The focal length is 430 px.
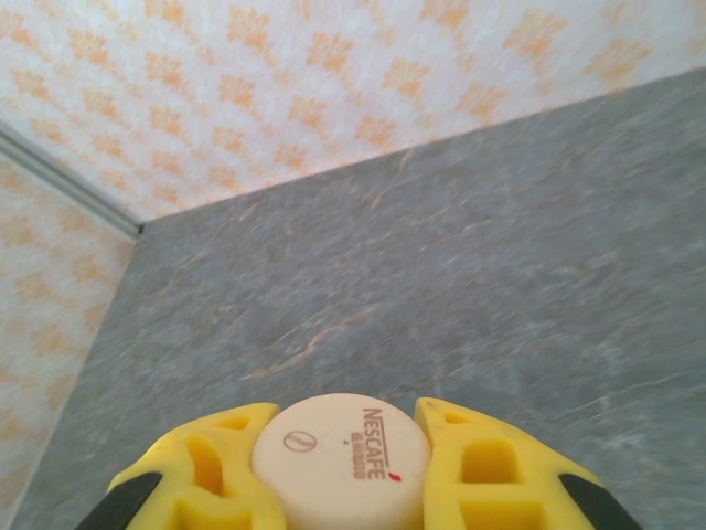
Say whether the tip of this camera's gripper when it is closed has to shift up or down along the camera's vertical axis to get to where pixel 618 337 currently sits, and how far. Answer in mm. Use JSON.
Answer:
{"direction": "down", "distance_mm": 27}

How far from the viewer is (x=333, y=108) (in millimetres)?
563

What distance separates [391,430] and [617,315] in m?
0.355

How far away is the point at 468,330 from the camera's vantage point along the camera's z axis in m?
0.416

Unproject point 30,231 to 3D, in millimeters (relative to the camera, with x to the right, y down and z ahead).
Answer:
(-556, -51, 725)

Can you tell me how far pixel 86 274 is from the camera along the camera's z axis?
2.615 feet

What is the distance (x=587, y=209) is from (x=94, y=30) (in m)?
0.598

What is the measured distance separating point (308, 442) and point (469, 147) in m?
0.518

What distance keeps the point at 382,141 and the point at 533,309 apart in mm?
318

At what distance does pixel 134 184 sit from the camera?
0.778 metres

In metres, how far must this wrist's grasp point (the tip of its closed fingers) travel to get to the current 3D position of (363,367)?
0.365

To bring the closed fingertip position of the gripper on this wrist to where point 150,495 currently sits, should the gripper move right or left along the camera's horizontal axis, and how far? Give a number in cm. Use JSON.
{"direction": "left", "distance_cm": 2.8}

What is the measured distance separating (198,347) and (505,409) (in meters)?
0.410

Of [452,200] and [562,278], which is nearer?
[562,278]

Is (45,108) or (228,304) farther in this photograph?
(45,108)

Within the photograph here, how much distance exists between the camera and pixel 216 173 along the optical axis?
0.712 meters

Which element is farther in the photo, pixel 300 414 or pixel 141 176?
pixel 141 176

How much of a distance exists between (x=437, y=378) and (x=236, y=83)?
436mm

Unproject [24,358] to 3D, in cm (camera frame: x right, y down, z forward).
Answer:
(-54.2, 15.8, 69.6)

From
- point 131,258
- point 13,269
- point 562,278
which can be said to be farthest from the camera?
point 131,258

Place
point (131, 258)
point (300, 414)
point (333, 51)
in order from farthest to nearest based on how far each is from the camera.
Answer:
point (131, 258)
point (333, 51)
point (300, 414)

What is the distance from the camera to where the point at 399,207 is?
21.37 inches

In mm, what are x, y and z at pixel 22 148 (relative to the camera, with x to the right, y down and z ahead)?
(-556, -187, 709)

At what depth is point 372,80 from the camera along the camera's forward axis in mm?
518

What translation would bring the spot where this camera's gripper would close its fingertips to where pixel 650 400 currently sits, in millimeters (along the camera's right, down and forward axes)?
(219, 69, 227)

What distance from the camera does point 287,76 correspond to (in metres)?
0.533

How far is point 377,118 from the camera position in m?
0.566
